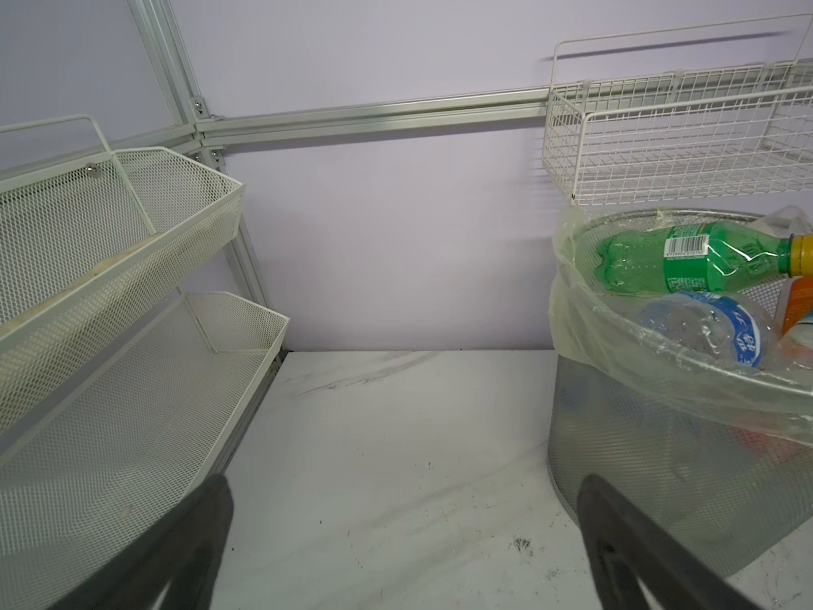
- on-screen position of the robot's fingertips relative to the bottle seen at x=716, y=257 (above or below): Below.
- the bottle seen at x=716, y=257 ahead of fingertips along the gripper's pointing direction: 0.209 m.
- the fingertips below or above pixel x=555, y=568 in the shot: Above.
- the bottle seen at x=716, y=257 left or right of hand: Right.
